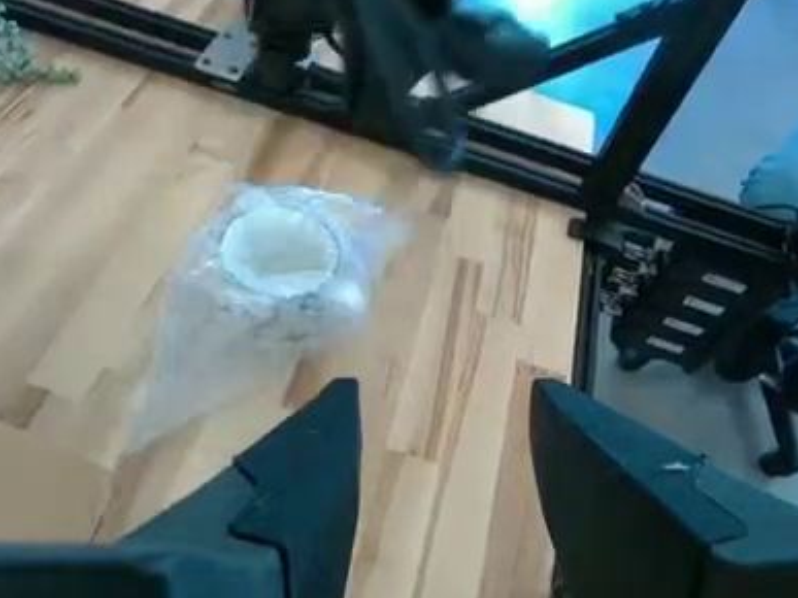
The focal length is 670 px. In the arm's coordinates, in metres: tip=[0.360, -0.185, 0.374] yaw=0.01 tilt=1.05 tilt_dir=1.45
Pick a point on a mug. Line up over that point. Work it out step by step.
Mug: at (279, 262)
Where the gripper would land: below the image
Offset right in the image: about -0.031 m
Offset up in the image: about 0.272 m
Image right, in the arm's axes = (cos(yaw), sin(yaw)) = (cos(0.01), sin(0.01)) = (1.000, 0.010)
Image up, in the arm's axes = (-sin(yaw), cos(yaw)) = (-0.010, 1.000)
Move = offset right * image right + offset up * image up = -0.031 * (1.000, 0.010) + 0.272 * (-0.010, 1.000) = (-0.034, 0.272) m
Goal = tip + move = (0.360, -0.185) + (-0.034, 0.272) = (0.326, 0.087) m
Length of the move = sqrt((-0.034)^2 + 0.272^2) = 0.274 m
Lined up already (within 0.02 m)? 0.274 >= 0.02, so no
